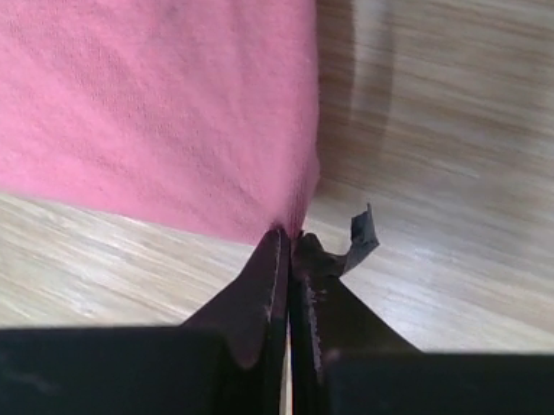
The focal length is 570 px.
### If you measured straight from the spot at pixel (x=459, y=28) to the spot at pixel (x=223, y=116) with a ruler, what would you get (inches)?
about 2.5 in

### Out of the spot at pixel (x=223, y=116) and the spot at pixel (x=402, y=88), which one is the farther away?
the spot at pixel (x=223, y=116)

### From where this photo was taken, how far away is the spot at pixel (x=470, y=32) (inches)?
about 4.5 in

### The spot at pixel (x=362, y=230) and the spot at pixel (x=459, y=28): which one is nearer to the camera?
the spot at pixel (x=459, y=28)

### Estimate the real-world distance between the spot at pixel (x=402, y=88) and the spot at pixel (x=246, y=253). (in inches)
about 3.1 in

### Determine the distance from the spot at pixel (x=204, y=250) to the spot at pixel (x=362, y=230). (in inches)
about 2.5 in

### please estimate depth for the spot at pixel (x=246, y=253)
(in inches)
about 7.2 in

### What's the range from the camera to the spot at pixel (x=204, y=250) (inches)?
about 7.5 in

